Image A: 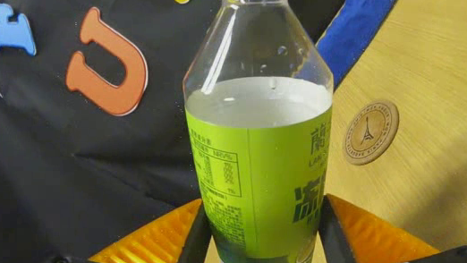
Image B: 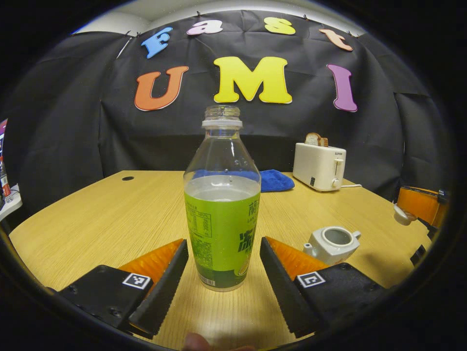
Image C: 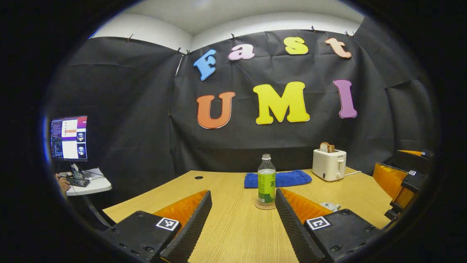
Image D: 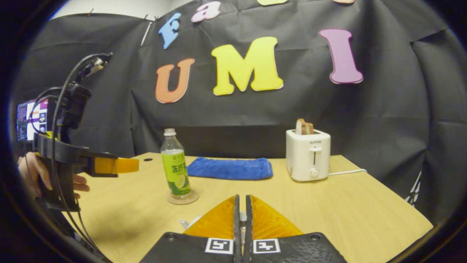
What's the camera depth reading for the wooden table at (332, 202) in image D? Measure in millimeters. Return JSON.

{"result_mm": 284}

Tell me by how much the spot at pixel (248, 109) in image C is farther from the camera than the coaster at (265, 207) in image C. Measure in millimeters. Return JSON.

{"result_mm": 483}

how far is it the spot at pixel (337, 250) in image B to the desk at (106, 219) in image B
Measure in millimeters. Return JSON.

{"result_mm": 404}

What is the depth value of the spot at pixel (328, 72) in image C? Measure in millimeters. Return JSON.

{"result_mm": 646}

